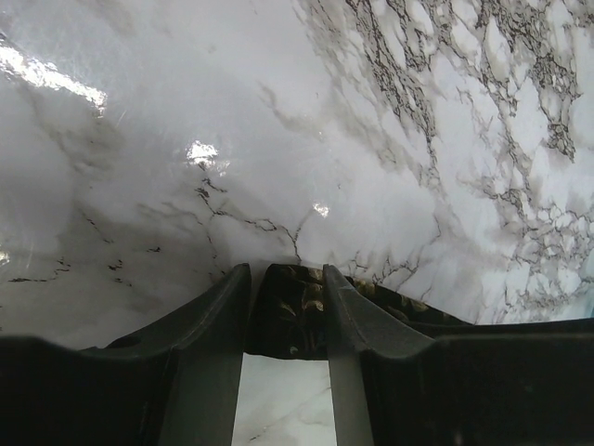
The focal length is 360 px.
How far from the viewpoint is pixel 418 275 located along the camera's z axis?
22.5 centimetres

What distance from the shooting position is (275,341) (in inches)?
6.45

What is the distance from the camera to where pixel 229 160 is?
0.457 ft

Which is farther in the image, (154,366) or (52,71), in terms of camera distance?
(52,71)

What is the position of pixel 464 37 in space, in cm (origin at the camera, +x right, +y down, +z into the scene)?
(9.2, -10.6, 20.1)

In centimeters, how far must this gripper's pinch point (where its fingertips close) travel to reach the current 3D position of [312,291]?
2.5

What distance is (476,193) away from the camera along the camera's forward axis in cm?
24.2

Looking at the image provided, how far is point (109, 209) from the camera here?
0.120 meters

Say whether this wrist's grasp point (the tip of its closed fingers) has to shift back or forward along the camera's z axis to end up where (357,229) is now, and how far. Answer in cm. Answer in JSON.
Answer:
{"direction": "forward", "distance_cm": 3.7}

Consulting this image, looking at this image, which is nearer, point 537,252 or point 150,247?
point 150,247

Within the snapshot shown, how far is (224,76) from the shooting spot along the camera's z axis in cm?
13.1

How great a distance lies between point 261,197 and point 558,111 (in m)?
0.270

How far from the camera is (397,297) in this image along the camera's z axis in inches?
8.50

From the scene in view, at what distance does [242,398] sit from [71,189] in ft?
0.382

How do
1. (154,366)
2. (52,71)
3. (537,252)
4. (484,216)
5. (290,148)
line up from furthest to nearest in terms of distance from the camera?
(537,252)
(484,216)
(290,148)
(52,71)
(154,366)

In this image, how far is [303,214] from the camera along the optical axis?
0.165m

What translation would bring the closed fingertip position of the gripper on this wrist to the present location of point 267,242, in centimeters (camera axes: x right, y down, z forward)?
(-0.7, -1.2, 0.8)

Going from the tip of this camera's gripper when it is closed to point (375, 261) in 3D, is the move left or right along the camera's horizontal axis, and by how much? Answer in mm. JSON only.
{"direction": "right", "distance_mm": 48}

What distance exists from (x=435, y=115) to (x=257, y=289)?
0.447ft

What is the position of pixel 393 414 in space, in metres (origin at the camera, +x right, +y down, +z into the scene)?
(0.013, 0.026, 0.049)

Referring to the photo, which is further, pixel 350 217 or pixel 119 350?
pixel 350 217

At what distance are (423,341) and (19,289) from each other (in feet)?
0.384

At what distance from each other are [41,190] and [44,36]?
43 mm

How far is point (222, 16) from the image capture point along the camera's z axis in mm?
126

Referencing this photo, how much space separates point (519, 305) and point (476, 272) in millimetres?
95

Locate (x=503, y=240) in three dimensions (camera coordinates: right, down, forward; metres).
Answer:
(0.158, 0.010, 0.279)

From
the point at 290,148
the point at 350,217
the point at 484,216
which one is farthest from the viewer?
the point at 484,216
